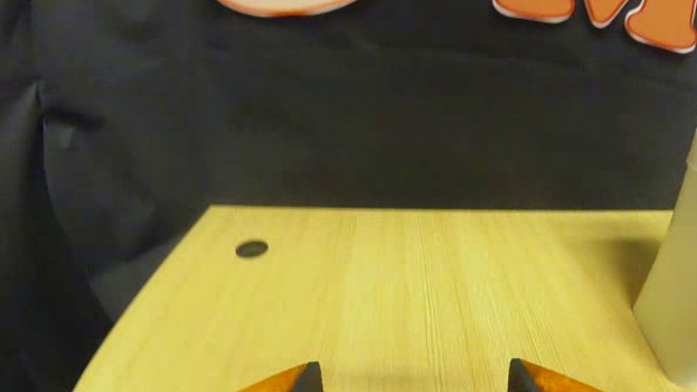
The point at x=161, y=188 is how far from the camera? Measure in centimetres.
60.7 cm.
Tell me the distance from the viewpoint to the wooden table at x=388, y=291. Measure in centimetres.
39.9 cm.
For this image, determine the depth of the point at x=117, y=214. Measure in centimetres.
57.7 cm.
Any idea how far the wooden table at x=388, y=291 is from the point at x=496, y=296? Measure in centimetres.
11.9 cm.
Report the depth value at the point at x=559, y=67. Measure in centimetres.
43.6 cm.
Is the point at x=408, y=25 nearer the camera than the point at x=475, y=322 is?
No.
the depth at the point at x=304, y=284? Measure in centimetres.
42.0 cm.
